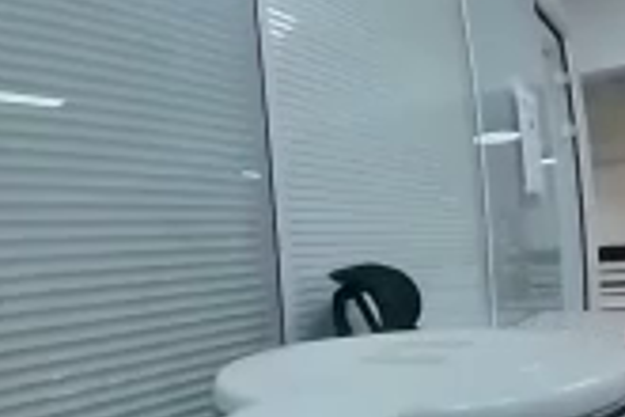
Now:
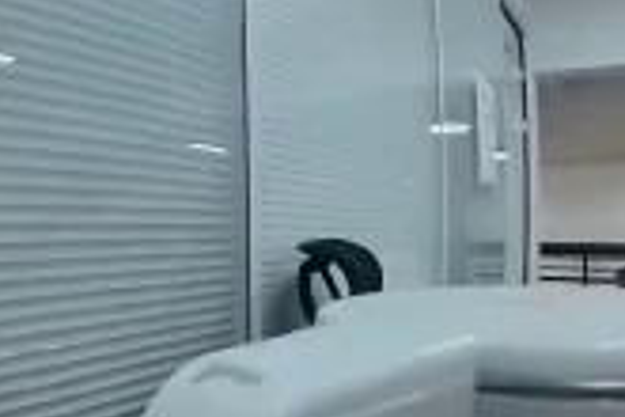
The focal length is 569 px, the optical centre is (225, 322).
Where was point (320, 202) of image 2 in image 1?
[355, 227]
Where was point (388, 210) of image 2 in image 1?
[429, 228]
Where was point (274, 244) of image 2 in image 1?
[308, 272]
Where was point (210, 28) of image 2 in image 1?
[235, 61]
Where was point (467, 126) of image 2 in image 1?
[511, 135]
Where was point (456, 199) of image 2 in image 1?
[502, 210]
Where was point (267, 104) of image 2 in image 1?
[298, 130]
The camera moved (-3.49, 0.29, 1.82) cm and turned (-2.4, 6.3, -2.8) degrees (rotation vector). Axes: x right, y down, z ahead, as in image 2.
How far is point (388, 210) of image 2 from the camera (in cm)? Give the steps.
Same point in image 1: (429, 228)
Lens distortion: too large to triangulate
Depth: about 148.3 cm
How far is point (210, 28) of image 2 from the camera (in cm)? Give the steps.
Same point in image 1: (235, 61)
Lens distortion: too large to triangulate
Depth: about 88.7 cm
